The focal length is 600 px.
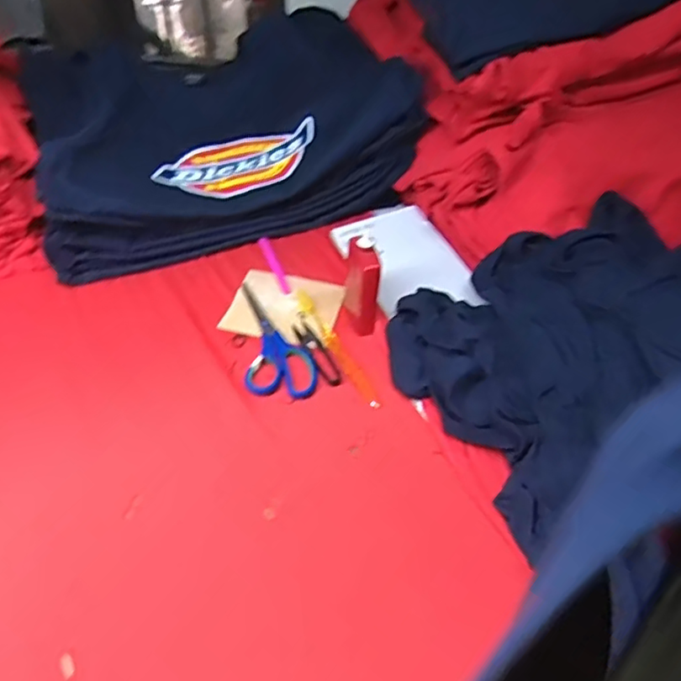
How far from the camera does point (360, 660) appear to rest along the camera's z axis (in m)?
0.509

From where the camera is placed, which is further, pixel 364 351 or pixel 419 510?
pixel 364 351

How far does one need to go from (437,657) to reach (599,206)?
51.7cm

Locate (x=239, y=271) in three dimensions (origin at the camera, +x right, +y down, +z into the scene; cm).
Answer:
(-12.6, -8.6, 74.1)

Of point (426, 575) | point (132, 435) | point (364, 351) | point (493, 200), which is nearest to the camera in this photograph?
point (426, 575)

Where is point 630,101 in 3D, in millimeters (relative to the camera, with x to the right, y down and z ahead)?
(354, -292, 755)

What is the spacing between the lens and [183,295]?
27.88 inches

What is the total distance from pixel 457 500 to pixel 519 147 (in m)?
0.422

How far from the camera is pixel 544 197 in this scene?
735mm

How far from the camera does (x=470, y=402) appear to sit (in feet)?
1.863

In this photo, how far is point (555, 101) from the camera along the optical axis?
0.742 meters

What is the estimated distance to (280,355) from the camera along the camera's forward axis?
64.3cm

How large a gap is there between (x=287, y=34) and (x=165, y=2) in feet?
2.282

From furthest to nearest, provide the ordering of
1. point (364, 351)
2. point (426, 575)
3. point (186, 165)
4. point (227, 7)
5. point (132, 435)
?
point (227, 7)
point (186, 165)
point (364, 351)
point (132, 435)
point (426, 575)

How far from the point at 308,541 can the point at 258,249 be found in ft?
1.246

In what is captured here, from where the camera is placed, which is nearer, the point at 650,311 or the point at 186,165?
the point at 650,311

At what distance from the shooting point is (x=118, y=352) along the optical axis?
638mm

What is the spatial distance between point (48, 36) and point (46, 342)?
3.182 feet

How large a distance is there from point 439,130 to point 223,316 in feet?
1.174

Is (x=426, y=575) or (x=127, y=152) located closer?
(x=426, y=575)

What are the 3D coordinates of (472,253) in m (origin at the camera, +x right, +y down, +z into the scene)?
(0.159, -0.105, 0.736)

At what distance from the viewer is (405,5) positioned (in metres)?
0.784

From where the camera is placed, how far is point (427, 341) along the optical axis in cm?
62.5
